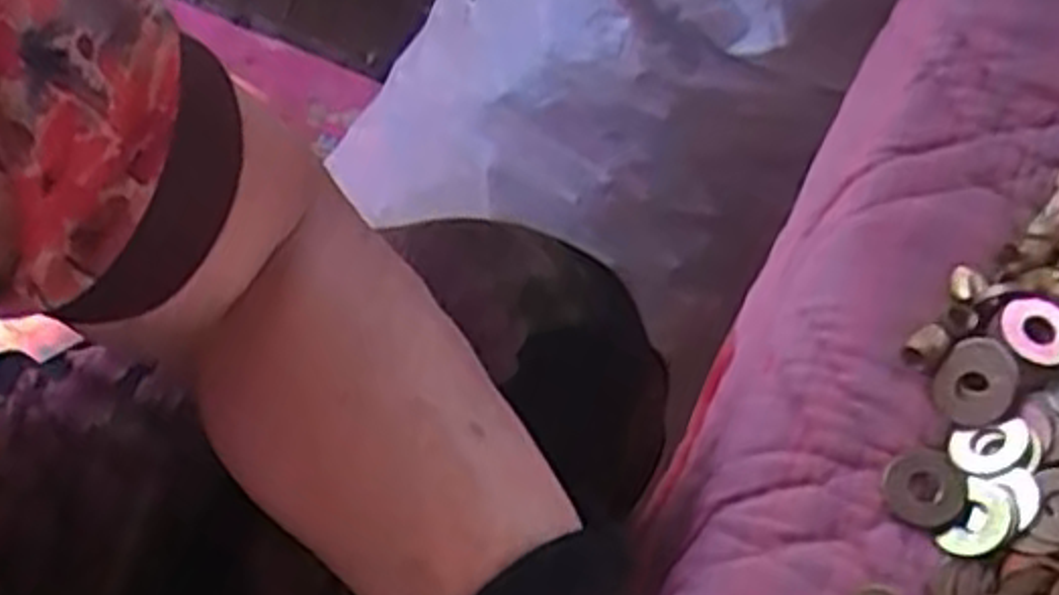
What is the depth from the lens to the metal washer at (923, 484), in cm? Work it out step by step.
Edges: (881, 490), (966, 490)
Real size parallel to the image plane ≈ 2.7 cm
Size in pixels = 966 - 881 = 85 px
Focal length ≈ 1140 px
Depth = focal length · real size / size in pixels = 1140 · 2.7 / 85 = 36.2 cm
